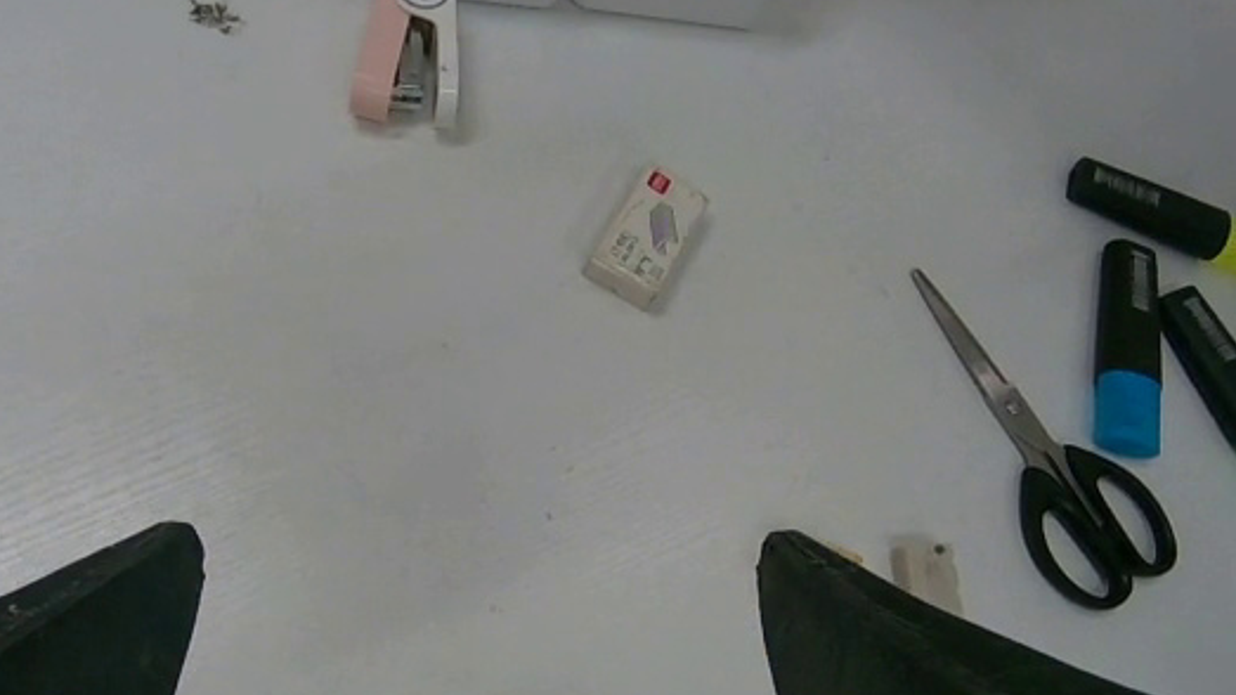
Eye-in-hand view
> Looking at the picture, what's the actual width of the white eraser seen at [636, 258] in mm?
30 mm, roughly.
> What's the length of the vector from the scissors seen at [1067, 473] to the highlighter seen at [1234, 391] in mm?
About 95 mm apart.
